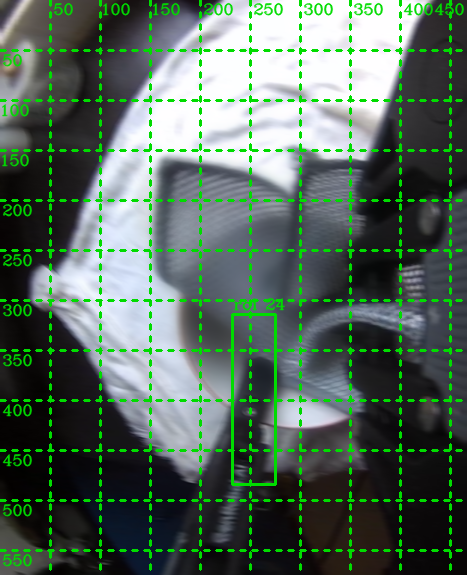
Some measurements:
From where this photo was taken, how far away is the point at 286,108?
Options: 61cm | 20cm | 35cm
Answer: 20cm
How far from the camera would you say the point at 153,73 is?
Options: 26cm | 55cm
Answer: 26cm
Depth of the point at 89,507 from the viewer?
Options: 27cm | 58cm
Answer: 58cm
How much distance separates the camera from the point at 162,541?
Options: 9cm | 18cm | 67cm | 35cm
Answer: 67cm
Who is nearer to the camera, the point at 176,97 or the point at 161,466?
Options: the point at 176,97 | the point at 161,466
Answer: the point at 176,97
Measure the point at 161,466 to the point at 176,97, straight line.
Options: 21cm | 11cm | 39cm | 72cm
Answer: 39cm
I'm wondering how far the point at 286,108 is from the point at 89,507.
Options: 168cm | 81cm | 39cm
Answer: 81cm
